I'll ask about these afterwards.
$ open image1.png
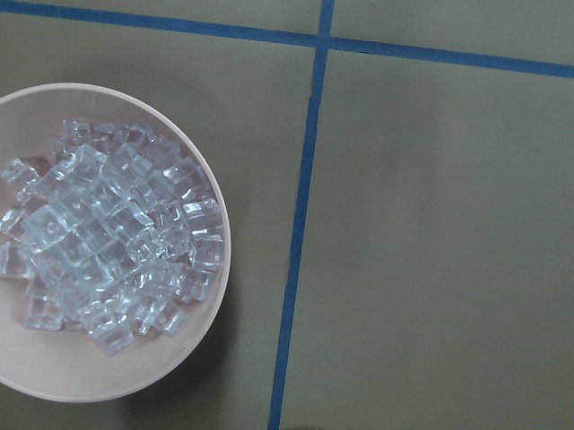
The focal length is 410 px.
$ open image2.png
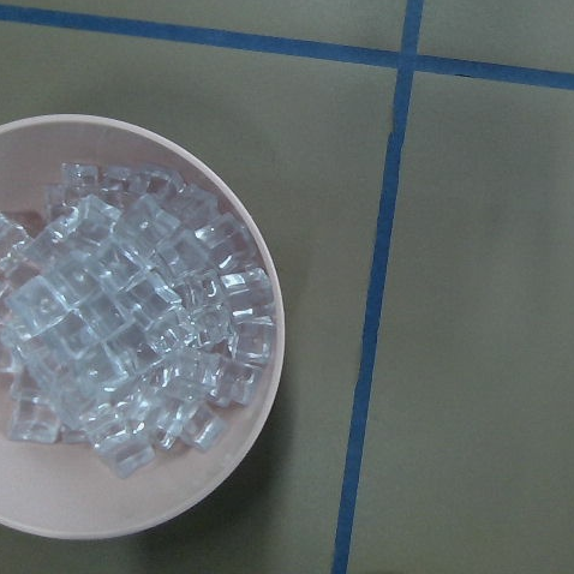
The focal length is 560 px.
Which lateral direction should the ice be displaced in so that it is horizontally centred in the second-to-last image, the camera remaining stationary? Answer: Right.
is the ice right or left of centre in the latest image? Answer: Left.
